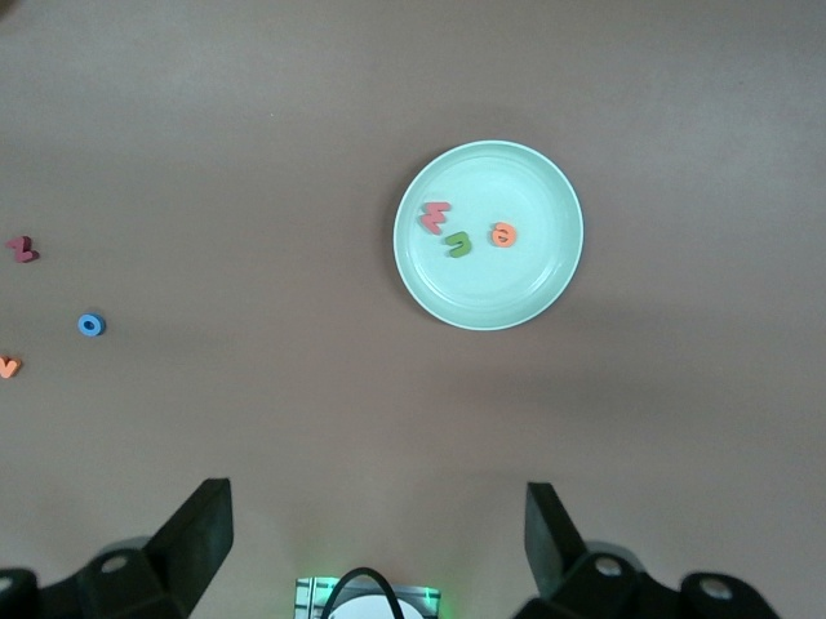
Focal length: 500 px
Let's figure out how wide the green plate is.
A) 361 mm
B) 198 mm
B) 198 mm

